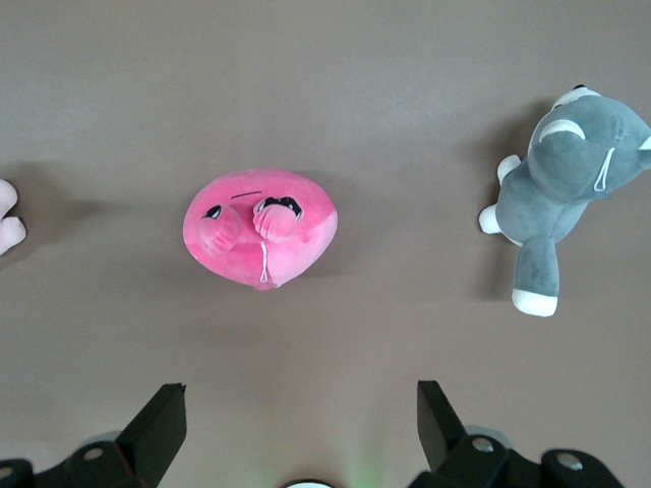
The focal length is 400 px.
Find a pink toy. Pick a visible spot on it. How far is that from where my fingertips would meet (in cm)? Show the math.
Where the fingertips would meet: pixel (301, 388), depth ≈ 16.4 cm
Pink toy: pixel (258, 224), depth ≈ 38.9 cm
Forward = object depth - fingertip depth = 38.9 - 16.4 = 22.5 cm
Right of the fingertips ≈ -5.7 cm
Down from the fingertips ≈ -8.1 cm
Total distance = √(forward² + right² + down²) = √(22.5² + (-5.7)² + (-8.1)²) = 24.6 cm
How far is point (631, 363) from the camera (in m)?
0.62
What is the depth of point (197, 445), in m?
0.67
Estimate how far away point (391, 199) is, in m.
0.56
